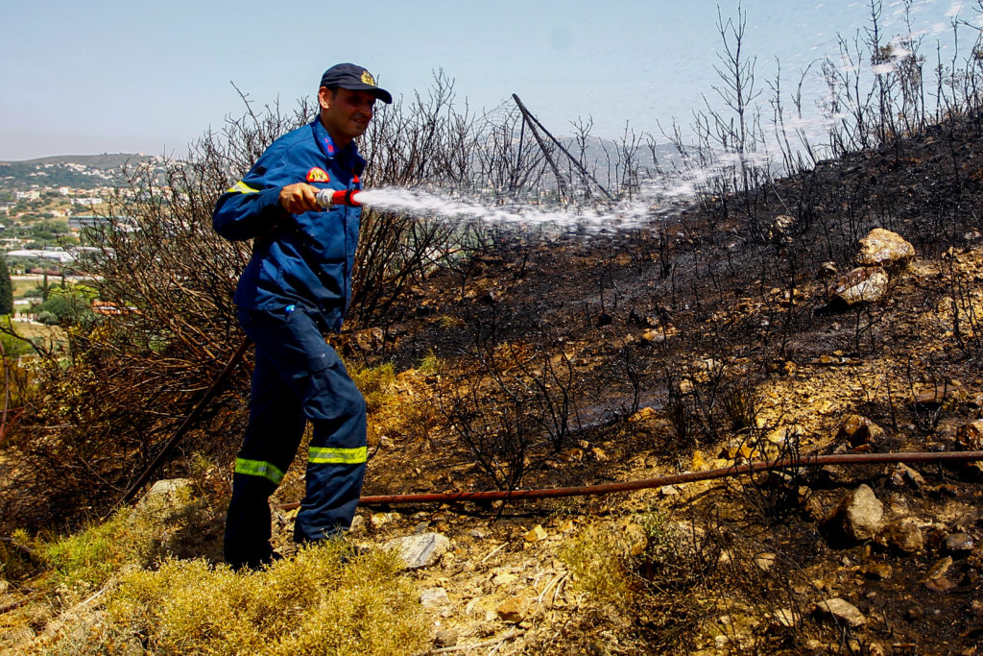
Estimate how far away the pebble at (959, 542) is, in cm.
212.1
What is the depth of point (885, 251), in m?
4.60
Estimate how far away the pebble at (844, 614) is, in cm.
192.1
